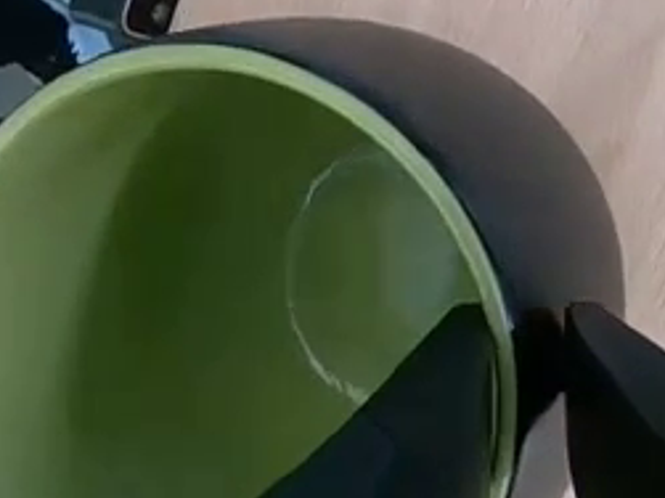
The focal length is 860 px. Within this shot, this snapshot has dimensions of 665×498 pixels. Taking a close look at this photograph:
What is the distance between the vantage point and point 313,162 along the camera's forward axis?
163 millimetres

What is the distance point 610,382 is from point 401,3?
15.4 centimetres

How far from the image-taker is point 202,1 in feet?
0.779

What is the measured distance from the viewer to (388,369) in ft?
0.537

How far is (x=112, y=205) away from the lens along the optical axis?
149 mm

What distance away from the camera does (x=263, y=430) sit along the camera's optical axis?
16.3 centimetres

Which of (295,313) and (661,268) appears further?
(661,268)

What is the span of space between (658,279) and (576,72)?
0.175ft

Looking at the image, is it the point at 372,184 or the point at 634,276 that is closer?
the point at 372,184

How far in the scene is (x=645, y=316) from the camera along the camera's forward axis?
7.82 inches

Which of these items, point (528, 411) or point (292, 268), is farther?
point (292, 268)

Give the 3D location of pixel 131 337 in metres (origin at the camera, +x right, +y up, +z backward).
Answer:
(-0.034, -0.015, -0.157)

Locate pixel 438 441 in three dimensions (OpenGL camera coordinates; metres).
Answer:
(0.009, -0.015, -0.069)

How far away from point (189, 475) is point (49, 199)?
0.052 m

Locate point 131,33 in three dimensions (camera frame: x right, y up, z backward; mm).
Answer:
(-75, 83, -336)

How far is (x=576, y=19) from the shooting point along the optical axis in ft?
0.651

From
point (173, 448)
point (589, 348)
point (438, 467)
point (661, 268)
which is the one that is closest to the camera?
point (438, 467)

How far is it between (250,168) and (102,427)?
5.0cm

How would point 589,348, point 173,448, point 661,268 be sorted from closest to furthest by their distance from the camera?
point 589,348 < point 173,448 < point 661,268

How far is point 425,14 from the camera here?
0.213 metres

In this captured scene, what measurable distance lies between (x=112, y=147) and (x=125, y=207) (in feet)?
0.044

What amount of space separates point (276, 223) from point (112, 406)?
0.043m

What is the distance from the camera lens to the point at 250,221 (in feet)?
0.540
